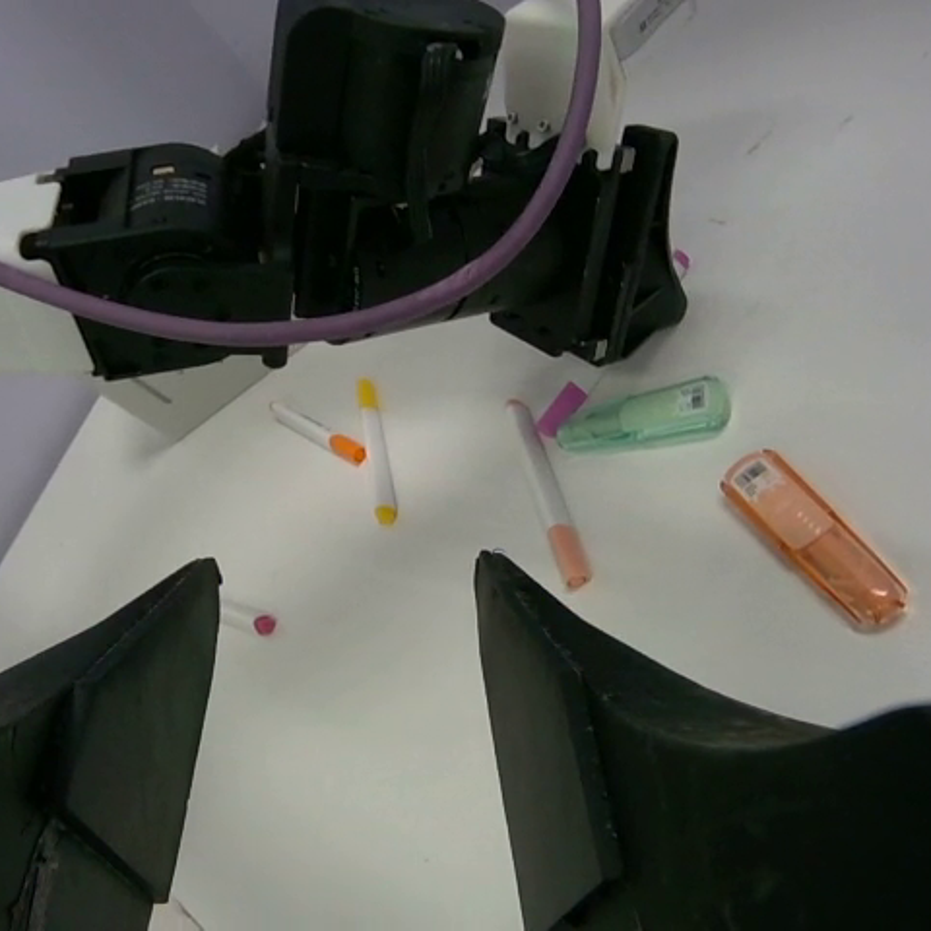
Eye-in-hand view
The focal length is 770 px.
### How wide do my fingers need to spread to hold the orange capsule at (815, 538)?
2.5 cm

### Measure the orange capsule at (815, 538) for me, longest side.
8.4 cm

### Which is closer to where the photo was taken from, the orange capsule at (815, 538) or the scattered pens at (373, 450)?
The orange capsule

